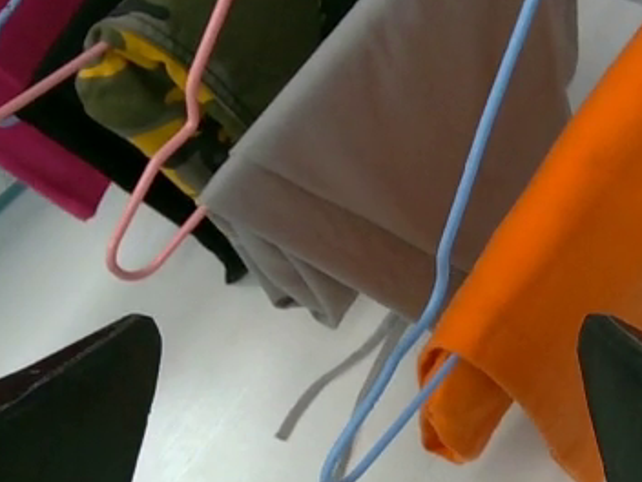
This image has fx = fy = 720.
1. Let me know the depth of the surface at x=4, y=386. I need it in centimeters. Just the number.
10.6
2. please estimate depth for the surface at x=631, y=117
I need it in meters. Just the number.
0.278
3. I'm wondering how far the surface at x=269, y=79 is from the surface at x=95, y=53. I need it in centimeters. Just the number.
10.2
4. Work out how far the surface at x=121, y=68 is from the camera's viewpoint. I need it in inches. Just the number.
14.8
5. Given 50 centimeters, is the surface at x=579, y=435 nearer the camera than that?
yes
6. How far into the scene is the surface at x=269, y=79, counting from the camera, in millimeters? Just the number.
429
